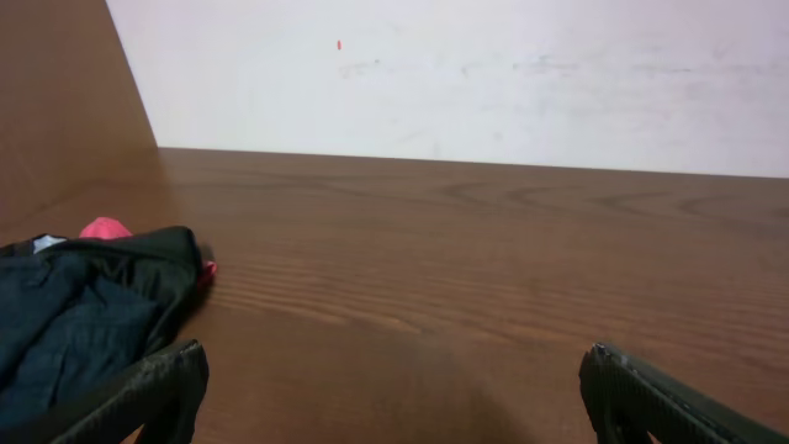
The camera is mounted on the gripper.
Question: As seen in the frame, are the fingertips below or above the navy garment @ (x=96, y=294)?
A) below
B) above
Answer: A

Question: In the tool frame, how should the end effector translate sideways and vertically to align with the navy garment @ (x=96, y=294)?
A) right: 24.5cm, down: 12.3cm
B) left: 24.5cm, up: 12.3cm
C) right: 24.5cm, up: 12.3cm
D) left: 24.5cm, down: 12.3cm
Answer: D

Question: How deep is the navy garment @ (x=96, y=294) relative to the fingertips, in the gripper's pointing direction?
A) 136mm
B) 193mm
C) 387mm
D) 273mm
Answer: B

